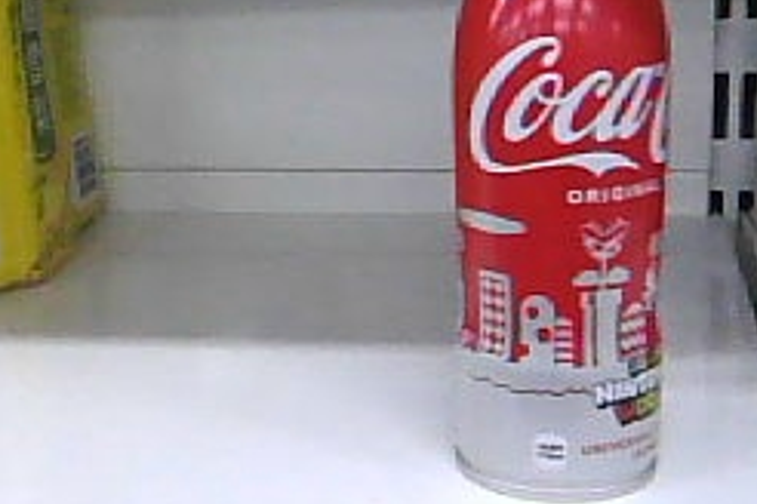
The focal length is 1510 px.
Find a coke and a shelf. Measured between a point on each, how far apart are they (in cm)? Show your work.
Coke: pixel (558, 112), depth ≈ 35.0 cm
Shelf: pixel (226, 419), depth ≈ 42.3 cm
Offset across the image ≈ 11.2 cm
Depth offset = 42.3 - 35.0 = 7.3 cm
Distance = √(offset across the image² + depth offset²) = √(11.2² + 7.3²) = 13.4 cm
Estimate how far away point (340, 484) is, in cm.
37.8
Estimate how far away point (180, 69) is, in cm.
65.6
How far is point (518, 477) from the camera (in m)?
0.37
